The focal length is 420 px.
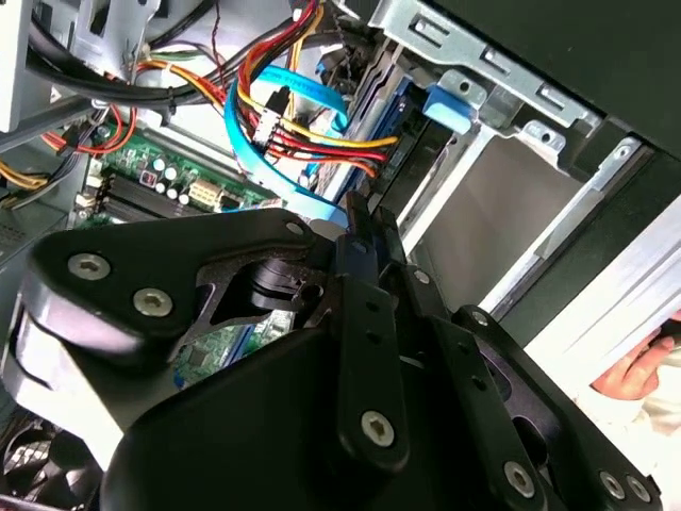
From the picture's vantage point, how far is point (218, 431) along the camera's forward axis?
62 mm

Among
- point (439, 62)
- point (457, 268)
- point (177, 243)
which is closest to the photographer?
point (177, 243)

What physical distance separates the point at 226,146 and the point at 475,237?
7.60 inches

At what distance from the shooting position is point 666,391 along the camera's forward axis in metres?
0.64

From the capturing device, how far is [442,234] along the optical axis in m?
0.31

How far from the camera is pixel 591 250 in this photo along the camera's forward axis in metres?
0.16

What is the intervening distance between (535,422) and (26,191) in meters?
0.36

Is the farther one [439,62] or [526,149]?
[526,149]

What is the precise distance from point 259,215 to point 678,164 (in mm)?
142

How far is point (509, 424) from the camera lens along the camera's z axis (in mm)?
77

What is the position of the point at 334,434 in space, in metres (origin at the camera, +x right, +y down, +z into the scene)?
(-0.001, 0.027, 0.062)

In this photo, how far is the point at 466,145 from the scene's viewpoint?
162 millimetres

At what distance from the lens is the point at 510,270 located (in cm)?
17.4

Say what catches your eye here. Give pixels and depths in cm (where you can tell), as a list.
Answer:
- light blue flat cable (236, 128)
- disk (410, 121): 15.8 cm

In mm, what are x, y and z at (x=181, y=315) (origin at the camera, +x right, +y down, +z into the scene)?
(-27, 10, 71)

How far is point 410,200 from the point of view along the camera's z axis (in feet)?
0.58

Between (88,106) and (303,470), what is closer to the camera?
(303,470)

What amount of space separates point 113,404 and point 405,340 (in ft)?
0.22
